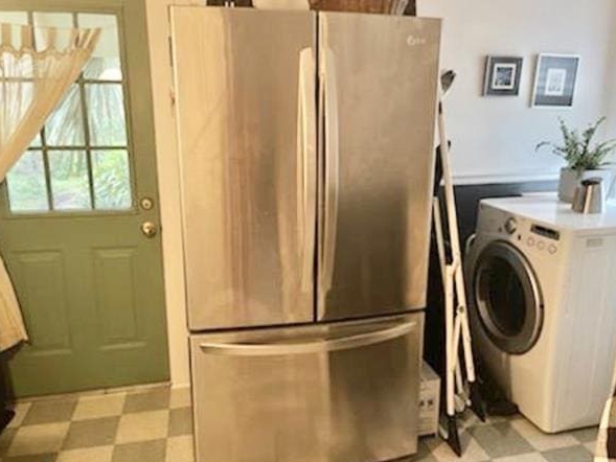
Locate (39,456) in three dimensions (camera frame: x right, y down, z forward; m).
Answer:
(-1.15, 0.96, 2.08)

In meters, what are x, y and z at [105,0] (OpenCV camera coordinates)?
(-0.88, -1.00, 2.10)

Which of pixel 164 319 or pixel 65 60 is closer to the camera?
pixel 65 60

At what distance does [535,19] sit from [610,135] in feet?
2.77

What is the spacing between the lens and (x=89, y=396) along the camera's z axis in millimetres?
2508

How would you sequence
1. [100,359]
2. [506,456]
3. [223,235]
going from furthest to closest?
1. [100,359]
2. [506,456]
3. [223,235]

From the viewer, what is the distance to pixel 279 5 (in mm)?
2218

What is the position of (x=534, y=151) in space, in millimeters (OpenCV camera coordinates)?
(1301, -459, 2796)

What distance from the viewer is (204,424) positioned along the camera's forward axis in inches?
68.0

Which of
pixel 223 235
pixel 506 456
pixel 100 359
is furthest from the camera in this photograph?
pixel 100 359

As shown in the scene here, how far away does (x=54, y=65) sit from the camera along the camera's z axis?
2.09 meters

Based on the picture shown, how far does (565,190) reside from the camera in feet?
8.19

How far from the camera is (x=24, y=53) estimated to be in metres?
2.06

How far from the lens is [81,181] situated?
226 centimetres

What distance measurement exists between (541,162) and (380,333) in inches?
66.4

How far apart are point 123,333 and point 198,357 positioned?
0.98 m

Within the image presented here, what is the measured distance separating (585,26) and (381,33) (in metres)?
1.79

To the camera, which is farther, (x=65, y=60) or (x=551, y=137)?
(x=551, y=137)

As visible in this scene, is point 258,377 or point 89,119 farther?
point 89,119

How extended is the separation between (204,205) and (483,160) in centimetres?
178

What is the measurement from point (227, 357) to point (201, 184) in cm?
61

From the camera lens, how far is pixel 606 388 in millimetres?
2230

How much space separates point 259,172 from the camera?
1.57 m
